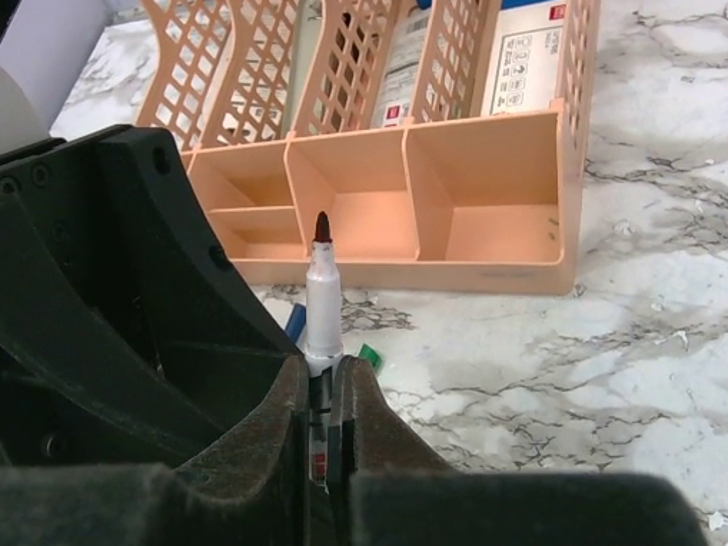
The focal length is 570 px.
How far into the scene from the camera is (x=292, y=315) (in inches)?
15.74

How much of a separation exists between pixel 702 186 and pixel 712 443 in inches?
5.70

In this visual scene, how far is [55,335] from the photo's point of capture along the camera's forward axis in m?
0.12

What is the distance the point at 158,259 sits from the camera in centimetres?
16.2

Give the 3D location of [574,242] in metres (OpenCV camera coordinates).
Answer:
(0.120, -0.017, 0.324)

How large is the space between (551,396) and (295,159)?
20.8 cm

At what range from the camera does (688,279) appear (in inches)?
12.02

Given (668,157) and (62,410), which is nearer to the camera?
(62,410)

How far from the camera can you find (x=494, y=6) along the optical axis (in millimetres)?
443

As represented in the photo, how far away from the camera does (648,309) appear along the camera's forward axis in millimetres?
307

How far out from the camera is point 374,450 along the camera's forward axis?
0.08 meters

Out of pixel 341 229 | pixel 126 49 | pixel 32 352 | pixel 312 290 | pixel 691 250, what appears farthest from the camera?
pixel 126 49

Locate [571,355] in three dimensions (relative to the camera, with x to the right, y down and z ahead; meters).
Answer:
(0.116, 0.046, 0.315)

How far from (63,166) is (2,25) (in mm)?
33

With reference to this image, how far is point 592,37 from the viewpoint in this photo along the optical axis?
384 millimetres

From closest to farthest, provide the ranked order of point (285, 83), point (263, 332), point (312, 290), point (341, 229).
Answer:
point (312, 290)
point (263, 332)
point (341, 229)
point (285, 83)

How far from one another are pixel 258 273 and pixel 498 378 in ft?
0.62

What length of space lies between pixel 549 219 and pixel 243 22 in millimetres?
273

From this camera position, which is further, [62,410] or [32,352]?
[62,410]

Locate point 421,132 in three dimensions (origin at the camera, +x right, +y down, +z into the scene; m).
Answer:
(0.031, -0.078, 0.316)

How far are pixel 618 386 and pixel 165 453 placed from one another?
248 millimetres

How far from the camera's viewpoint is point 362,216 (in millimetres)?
387

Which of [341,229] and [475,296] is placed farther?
[341,229]
